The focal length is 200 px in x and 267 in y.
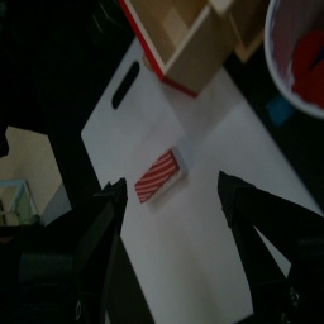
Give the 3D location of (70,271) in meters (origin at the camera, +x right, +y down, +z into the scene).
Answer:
(-0.033, 0.029, 0.070)

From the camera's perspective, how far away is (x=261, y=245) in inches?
4.42

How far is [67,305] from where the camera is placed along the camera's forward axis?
67 mm

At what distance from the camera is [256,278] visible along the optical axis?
4.02 inches

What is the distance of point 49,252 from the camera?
0.235ft

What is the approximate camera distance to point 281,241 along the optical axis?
0.260 ft

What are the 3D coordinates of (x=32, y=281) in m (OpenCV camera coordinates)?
(-0.047, 0.032, 0.070)

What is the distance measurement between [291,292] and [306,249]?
0.015 metres

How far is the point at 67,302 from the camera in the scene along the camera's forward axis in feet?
0.222

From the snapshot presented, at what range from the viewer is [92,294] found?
0.329 ft

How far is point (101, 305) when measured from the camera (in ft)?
0.327
